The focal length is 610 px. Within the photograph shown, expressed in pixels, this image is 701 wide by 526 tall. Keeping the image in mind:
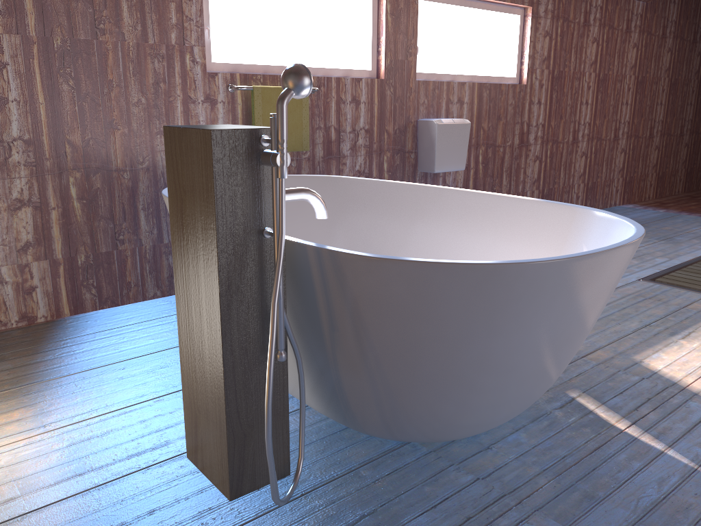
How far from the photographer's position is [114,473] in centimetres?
171

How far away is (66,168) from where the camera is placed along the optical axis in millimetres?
2836

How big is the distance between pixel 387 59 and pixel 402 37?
19cm

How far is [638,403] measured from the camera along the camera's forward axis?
6.98 ft

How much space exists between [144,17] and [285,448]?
7.39 feet

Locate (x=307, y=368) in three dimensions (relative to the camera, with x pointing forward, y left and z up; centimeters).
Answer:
(186, 13, -32)

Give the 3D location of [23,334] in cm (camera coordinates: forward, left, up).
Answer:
(273, 147, -32)

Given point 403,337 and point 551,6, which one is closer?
point 403,337

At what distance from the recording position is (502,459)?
1.78m

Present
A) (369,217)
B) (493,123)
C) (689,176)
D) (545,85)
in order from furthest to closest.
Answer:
(689,176)
(545,85)
(493,123)
(369,217)

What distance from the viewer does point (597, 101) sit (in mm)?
5619

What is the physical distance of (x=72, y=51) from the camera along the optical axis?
2753 mm

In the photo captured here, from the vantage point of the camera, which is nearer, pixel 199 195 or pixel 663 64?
pixel 199 195

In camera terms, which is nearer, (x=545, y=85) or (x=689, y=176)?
(x=545, y=85)

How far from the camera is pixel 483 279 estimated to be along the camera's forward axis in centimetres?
143

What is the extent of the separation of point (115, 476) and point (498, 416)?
1.10 meters

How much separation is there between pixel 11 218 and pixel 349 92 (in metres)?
2.04

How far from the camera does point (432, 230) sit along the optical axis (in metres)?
2.72

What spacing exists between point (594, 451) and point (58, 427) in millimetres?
1682

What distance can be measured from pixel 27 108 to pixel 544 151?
159 inches

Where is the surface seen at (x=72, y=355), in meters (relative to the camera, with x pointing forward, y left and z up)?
(2.50, 1.15, -0.38)

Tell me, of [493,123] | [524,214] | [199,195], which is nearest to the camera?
[199,195]

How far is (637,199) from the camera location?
652 cm
